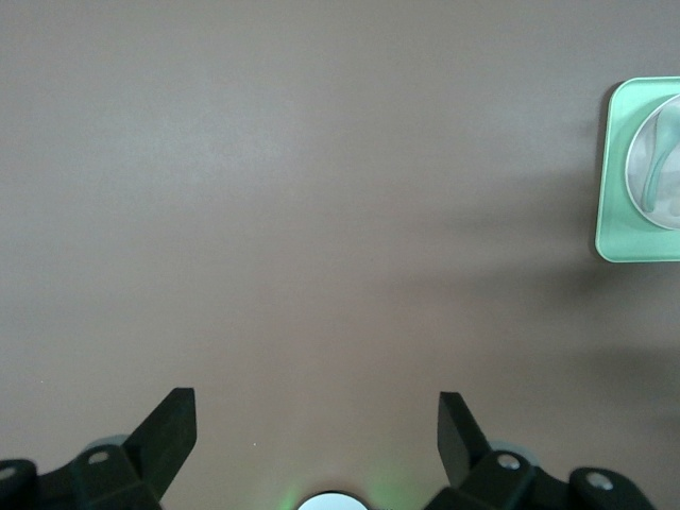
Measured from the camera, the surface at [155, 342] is sixty-six centimetres away.
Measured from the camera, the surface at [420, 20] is fifty-seven centimetres away.
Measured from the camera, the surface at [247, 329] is sixty-six centimetres away.
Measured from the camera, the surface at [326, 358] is sixty-seven centimetres away.
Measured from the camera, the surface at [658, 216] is sixty centimetres away.
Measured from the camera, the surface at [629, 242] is sixty-two centimetres away.
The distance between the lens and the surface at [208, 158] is sixty-one centimetres.
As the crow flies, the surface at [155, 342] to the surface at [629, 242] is seventy-six centimetres.
